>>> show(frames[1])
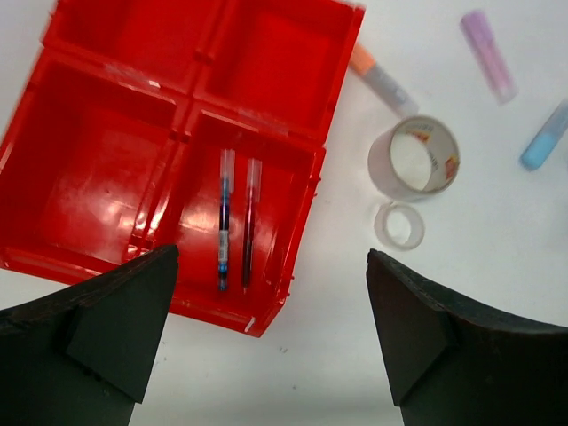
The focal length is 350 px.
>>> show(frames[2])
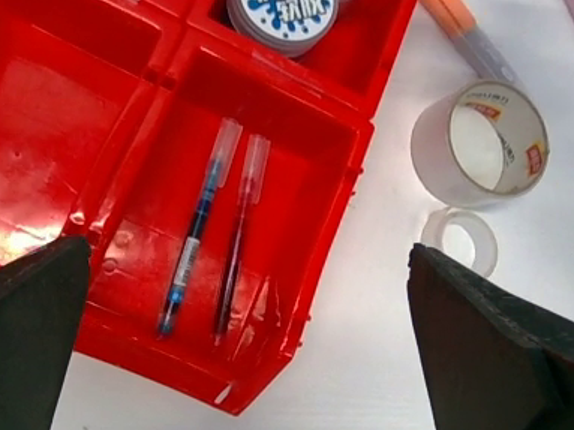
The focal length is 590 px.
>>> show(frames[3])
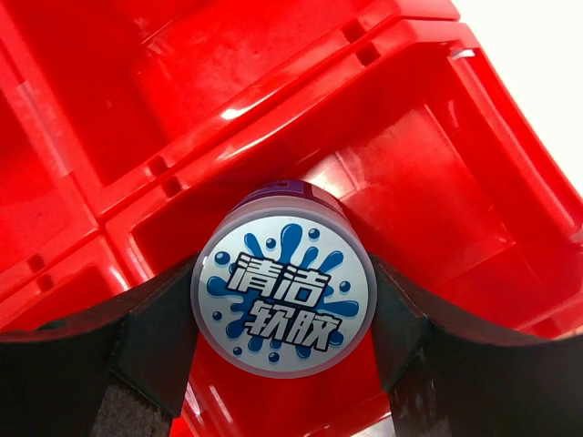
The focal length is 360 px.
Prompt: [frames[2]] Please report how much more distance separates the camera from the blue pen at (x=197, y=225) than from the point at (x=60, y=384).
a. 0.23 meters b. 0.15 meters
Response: a. 0.23 meters

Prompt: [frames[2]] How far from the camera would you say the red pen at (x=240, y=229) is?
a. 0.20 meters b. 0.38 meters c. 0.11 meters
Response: b. 0.38 meters

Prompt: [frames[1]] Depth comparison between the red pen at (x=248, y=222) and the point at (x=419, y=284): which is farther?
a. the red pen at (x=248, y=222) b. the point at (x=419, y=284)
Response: a. the red pen at (x=248, y=222)

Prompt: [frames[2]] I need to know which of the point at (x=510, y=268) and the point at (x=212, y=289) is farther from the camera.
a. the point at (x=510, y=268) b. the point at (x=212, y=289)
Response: a. the point at (x=510, y=268)

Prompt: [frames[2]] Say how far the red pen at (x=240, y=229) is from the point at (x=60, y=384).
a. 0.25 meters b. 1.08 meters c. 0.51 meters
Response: a. 0.25 meters

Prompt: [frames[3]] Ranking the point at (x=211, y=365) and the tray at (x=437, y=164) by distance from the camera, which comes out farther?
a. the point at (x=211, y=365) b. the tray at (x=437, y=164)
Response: b. the tray at (x=437, y=164)

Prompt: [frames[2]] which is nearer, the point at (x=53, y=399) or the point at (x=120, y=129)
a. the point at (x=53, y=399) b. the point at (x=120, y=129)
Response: a. the point at (x=53, y=399)

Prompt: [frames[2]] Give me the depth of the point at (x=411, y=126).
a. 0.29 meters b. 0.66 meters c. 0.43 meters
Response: c. 0.43 meters

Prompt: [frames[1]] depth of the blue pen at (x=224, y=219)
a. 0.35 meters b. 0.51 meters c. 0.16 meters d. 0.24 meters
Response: a. 0.35 meters

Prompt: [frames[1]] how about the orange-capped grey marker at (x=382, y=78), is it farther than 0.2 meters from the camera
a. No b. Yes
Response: b. Yes

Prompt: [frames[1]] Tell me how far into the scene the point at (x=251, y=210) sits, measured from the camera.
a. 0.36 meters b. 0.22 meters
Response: a. 0.36 meters

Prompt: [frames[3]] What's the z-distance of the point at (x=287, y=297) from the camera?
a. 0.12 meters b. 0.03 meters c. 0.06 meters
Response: a. 0.12 meters

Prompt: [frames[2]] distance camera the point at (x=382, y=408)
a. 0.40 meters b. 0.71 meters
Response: a. 0.40 meters

